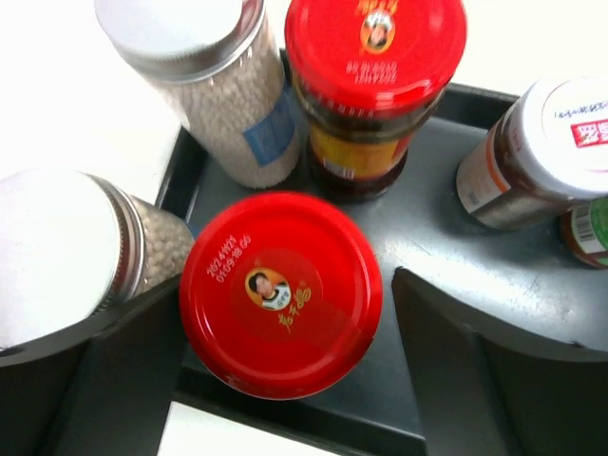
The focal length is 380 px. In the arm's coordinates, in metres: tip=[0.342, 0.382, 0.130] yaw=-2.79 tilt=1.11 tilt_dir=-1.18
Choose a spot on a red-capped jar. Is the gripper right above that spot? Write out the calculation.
Red-capped jar: at (281, 285)
Where the gripper would land: (293, 279)
Error right in the picture: about 0.001 m
Error up in the picture: about -0.004 m
Picture right, in the arm's axes = (cos(yaw), sin(yaw)) = (cos(-2.79), sin(-2.79)) = (-0.939, -0.344)
Picture up, in the arm's axes = (-sin(yaw), cos(yaw)) = (0.344, -0.939)
Move = error right * picture right + error up * picture up = 0.001 * (-0.939, -0.344) + (-0.004) * (0.344, -0.939) = (-0.002, 0.003) m
Goal = tip + move = (0.342, 0.382) + (-0.002, 0.003) = (0.340, 0.385) m
Distance to move = sqrt((-0.002)^2 + 0.003^2) = 0.004 m
Lined up (within 0.02 m)? 0.004 < 0.02, so yes
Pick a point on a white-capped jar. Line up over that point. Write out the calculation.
White-capped jar: at (207, 54)
Where the gripper would land: (293, 279)
Error right in the picture: about -0.022 m
Error up in the picture: about 0.070 m
Picture right, in the arm's axes = (cos(yaw), sin(yaw)) = (cos(-2.79), sin(-2.79)) = (-0.939, -0.344)
Picture up, in the arm's axes = (-sin(yaw), cos(yaw)) = (0.344, -0.939)
Move = error right * picture right + error up * picture up = -0.022 * (-0.939, -0.344) + 0.070 * (0.344, -0.939) = (0.045, -0.058) m
Goal = tip + move = (0.342, 0.382) + (0.045, -0.058) = (0.387, 0.324) m
Distance to move = sqrt(0.045^2 + (-0.058)^2) = 0.073 m
Lined up before moving (within 0.02 m)? 0.073 >= 0.02, so no
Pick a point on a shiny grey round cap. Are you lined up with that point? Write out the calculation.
Shiny grey round cap: at (176, 40)
Where the gripper would land: (293, 279)
Error right in the picture: about -0.032 m
Error up in the picture: about 0.073 m
Picture right, in the arm's axes = (cos(yaw), sin(yaw)) = (cos(-2.79), sin(-2.79)) = (-0.939, -0.344)
Picture up, in the arm's axes = (-sin(yaw), cos(yaw)) = (0.344, -0.939)
Move = error right * picture right + error up * picture up = -0.032 * (-0.939, -0.344) + 0.073 * (0.344, -0.939) = (0.055, -0.058) m
Goal = tip + move = (0.342, 0.382) + (0.055, -0.058) = (0.397, 0.324) m
Distance to move = sqrt(0.055^2 + (-0.058)^2) = 0.080 m
Lined up (within 0.02 m)? 0.080 >= 0.02, so no
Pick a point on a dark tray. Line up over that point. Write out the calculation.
Dark tray: at (520, 275)
Where the gripper would land: (293, 279)
Error right in the picture: about 0.136 m
Error up in the picture: about 0.010 m
Picture right, in the arm's axes = (cos(yaw), sin(yaw)) = (cos(-2.79), sin(-2.79)) = (-0.939, -0.344)
Picture up, in the arm's axes = (-sin(yaw), cos(yaw)) = (0.344, -0.939)
Move = error right * picture right + error up * picture up = 0.136 * (-0.939, -0.344) + 0.010 * (0.344, -0.939) = (-0.124, -0.056) m
Goal = tip + move = (0.342, 0.382) + (-0.124, -0.056) = (0.218, 0.326) m
Distance to move = sqrt((-0.124)^2 + (-0.056)^2) = 0.136 m
Lined up before moving (within 0.02 m)? 0.136 >= 0.02, so no
